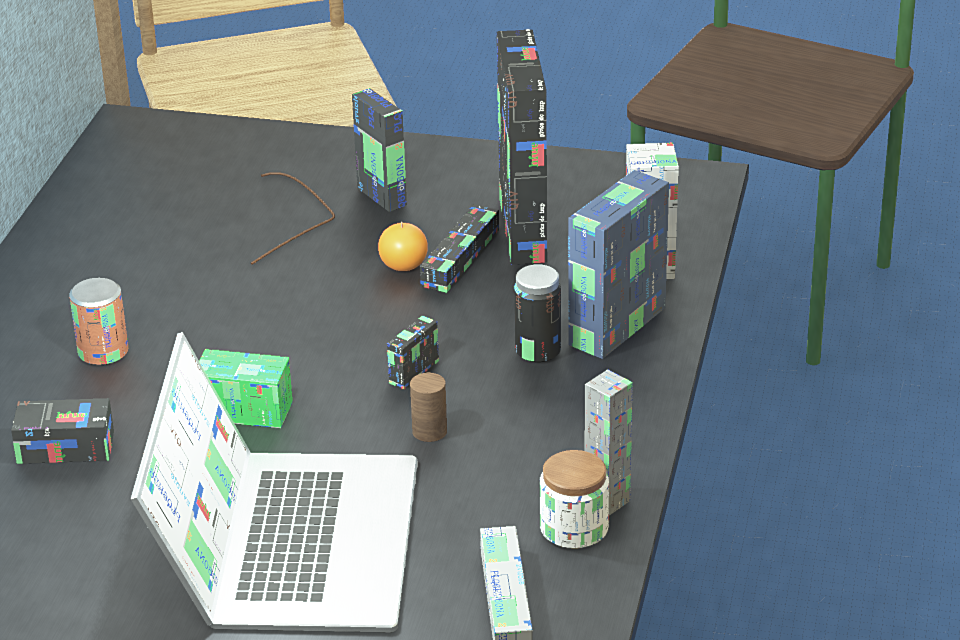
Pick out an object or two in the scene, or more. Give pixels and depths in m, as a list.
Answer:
- box (459, 248): 3.503 m

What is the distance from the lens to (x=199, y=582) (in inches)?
111.90

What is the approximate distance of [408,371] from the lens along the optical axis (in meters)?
3.260

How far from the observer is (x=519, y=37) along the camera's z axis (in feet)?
11.484

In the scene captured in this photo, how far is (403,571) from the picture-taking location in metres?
2.922

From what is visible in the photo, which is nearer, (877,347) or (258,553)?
(258,553)

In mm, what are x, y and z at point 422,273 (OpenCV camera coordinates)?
(-87, -71, 3471)

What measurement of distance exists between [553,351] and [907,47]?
1.391 meters

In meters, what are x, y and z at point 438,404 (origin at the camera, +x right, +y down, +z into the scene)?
(-0.057, 0.116, 3.133)

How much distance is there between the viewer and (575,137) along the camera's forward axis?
5112mm

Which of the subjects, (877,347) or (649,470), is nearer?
(649,470)

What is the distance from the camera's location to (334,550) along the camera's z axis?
9.702ft

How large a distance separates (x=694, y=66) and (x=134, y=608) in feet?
6.359

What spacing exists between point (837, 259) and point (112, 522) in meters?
2.084

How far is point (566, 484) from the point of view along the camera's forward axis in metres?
2.917

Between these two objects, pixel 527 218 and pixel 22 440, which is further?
pixel 527 218

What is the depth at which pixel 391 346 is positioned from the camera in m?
3.237

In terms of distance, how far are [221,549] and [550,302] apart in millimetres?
625
